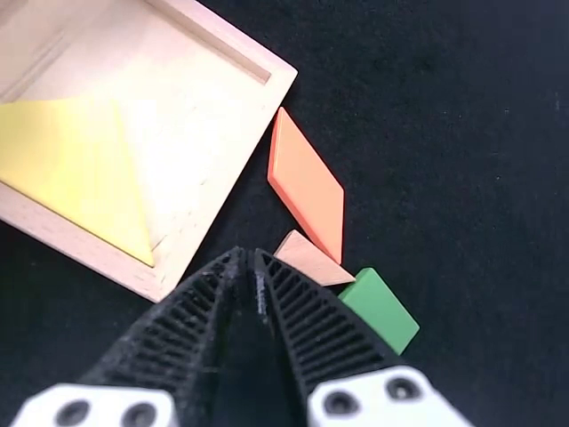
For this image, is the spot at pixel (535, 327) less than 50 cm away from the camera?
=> yes
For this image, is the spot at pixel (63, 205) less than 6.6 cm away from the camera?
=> no
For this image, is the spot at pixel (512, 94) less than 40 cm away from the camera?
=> yes
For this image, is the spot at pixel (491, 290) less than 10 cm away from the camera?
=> no
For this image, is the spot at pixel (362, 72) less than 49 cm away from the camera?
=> yes
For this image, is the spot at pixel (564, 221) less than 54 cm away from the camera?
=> yes
